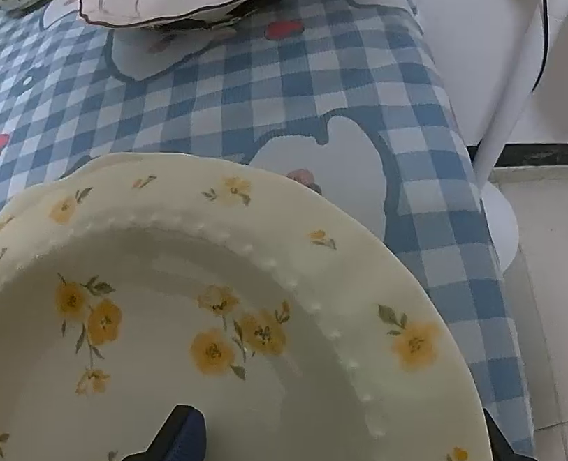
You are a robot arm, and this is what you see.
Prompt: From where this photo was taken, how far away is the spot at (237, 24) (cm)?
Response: Its depth is about 24.0 cm.

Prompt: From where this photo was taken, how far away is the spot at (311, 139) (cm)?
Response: Roughly 18.3 cm from the viewpoint.

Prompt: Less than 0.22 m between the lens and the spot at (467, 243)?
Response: Yep

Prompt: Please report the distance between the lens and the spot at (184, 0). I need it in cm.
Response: Estimated at 25.9 cm.

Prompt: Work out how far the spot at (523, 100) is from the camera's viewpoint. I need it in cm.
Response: 55.1 cm or so.

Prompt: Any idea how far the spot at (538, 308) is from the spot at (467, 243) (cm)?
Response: 85.2 cm

